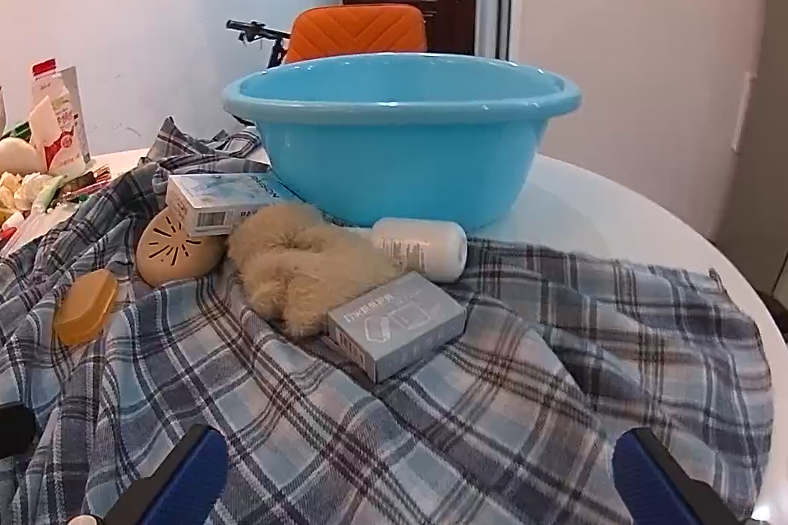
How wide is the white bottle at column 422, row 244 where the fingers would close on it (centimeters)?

Roughly 3.3 cm.

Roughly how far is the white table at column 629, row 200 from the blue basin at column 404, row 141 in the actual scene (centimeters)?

They're about 28.3 cm apart.

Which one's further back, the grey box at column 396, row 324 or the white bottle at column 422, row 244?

The white bottle, by depth.

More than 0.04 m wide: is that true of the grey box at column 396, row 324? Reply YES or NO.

YES.

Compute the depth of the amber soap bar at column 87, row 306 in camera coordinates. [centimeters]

The depth is 25.3 cm.

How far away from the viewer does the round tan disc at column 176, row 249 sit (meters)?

0.309 m or so.

